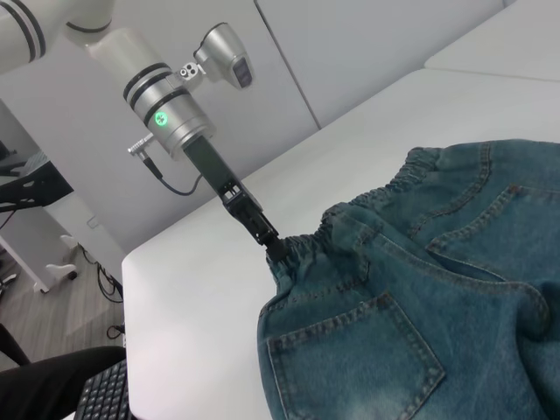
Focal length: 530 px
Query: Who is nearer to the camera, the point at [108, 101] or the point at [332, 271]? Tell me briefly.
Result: The point at [332, 271] is closer to the camera.
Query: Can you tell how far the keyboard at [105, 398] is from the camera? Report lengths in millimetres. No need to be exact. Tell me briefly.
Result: Estimated at 565 millimetres.
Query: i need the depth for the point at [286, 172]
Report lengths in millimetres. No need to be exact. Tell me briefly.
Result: 826 millimetres, roughly.
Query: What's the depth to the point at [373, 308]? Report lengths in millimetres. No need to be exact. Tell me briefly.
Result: I'd estimate 449 millimetres.
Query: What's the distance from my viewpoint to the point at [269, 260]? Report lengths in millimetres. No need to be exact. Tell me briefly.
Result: That's 569 millimetres.
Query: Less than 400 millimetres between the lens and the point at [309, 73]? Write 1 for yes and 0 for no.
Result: 0
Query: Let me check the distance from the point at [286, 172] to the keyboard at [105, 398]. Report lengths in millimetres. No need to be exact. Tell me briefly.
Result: Estimated: 414 millimetres.
